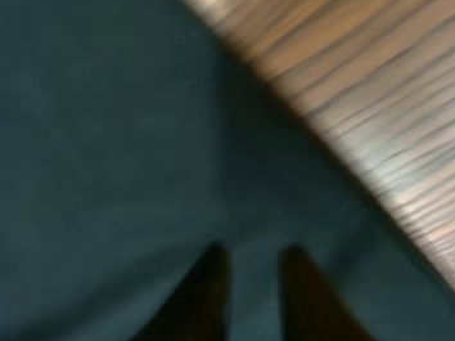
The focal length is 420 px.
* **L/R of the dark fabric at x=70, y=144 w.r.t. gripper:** left
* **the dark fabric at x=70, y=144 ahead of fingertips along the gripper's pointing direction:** 3 in
